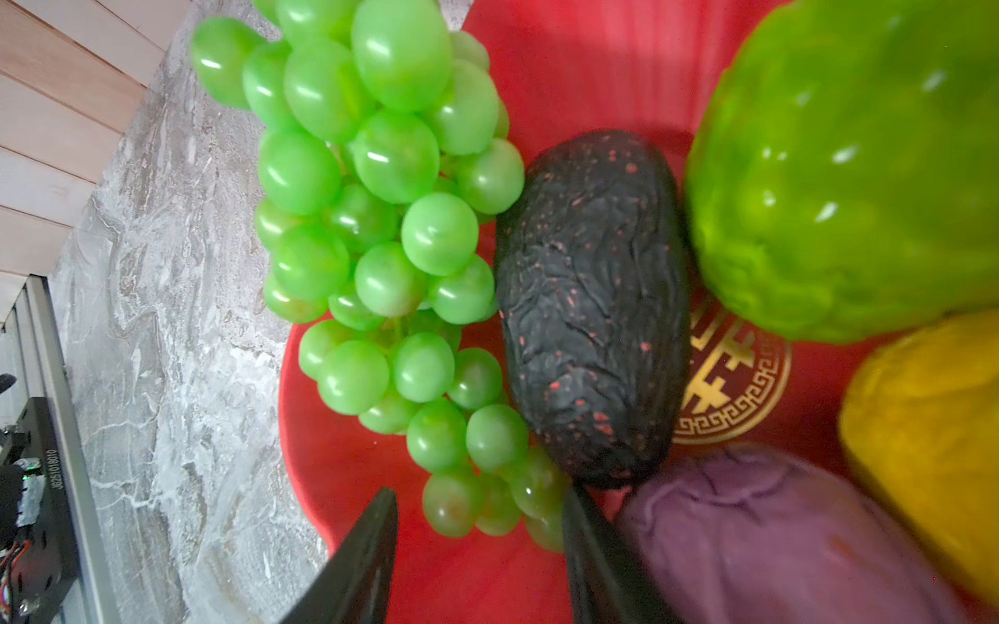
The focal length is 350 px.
the dark avocado length: 8.6 cm
the dark avocado width, estimated: 4.4 cm
farther of the red flower-shaped fruit bowl and the bumpy lime-green ball: the red flower-shaped fruit bowl
the dark avocado depth estimate: 7.9 cm
